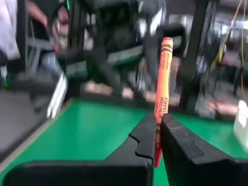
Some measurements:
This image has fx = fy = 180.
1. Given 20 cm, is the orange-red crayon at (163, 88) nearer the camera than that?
yes
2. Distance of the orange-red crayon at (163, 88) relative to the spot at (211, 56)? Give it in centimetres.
approx. 411.4 cm
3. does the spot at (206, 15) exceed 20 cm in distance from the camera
yes
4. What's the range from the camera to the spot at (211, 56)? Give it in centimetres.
approx. 369.8 cm
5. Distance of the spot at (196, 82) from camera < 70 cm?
yes
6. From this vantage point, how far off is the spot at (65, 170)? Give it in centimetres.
approx. 3.7 cm
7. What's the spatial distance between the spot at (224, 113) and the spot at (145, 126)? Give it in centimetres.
approx. 56.7 cm
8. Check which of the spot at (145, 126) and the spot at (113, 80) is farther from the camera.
the spot at (113, 80)
